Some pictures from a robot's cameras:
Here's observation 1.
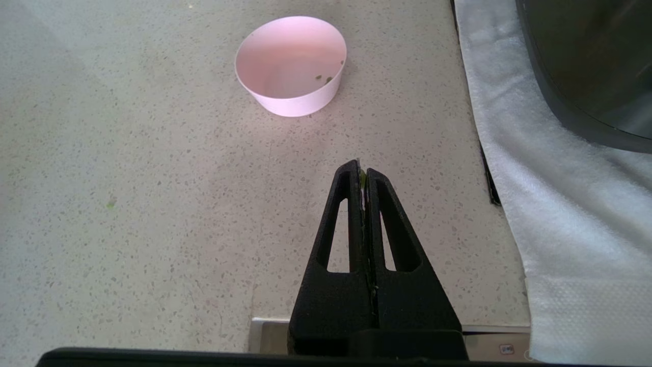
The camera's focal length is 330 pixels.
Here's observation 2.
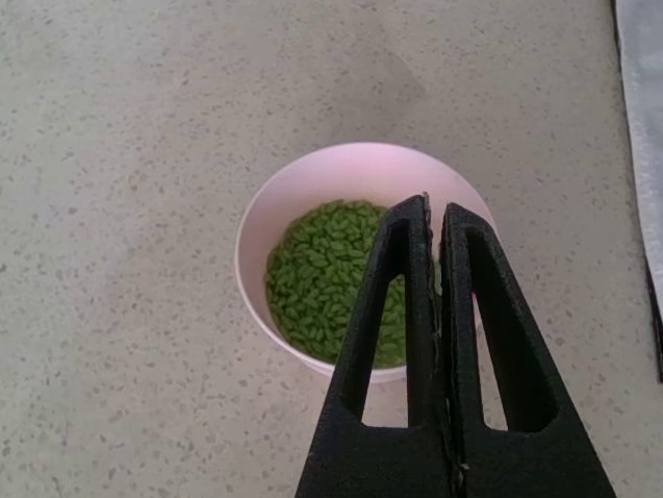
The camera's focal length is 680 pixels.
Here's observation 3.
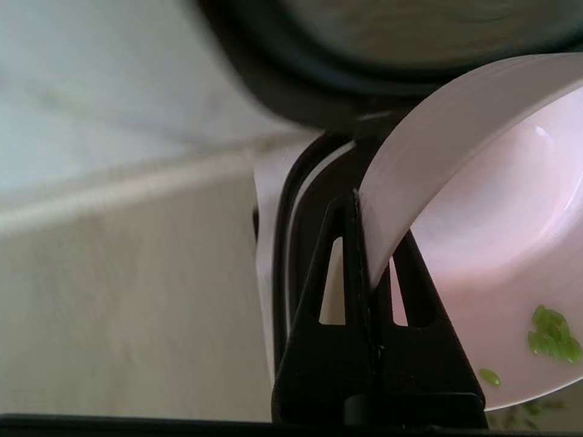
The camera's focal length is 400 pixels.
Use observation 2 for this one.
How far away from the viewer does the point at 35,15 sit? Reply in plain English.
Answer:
Roughly 44.6 centimetres.
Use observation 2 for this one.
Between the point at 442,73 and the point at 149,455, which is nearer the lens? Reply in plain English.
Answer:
The point at 149,455 is nearer the lens.
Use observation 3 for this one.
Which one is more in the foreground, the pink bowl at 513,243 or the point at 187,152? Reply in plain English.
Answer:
That's the pink bowl at 513,243.
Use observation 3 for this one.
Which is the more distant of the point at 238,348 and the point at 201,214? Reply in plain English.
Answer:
The point at 201,214.
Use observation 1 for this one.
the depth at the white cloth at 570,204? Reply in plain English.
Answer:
29.0 centimetres, roughly.
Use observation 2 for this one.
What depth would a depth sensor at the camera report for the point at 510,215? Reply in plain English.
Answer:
About 36.0 centimetres from the camera.
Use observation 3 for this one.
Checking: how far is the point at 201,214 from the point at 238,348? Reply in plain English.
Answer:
That's roughly 16.9 centimetres.
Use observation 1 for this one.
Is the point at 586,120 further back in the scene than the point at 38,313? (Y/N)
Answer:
N
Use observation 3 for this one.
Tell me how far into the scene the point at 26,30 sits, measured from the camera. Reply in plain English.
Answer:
Roughly 29.9 centimetres.
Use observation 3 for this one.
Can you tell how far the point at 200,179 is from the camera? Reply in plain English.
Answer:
The point at 200,179 sits about 45.2 centimetres away.
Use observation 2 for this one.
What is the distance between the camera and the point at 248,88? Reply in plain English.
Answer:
41.1 centimetres or so.
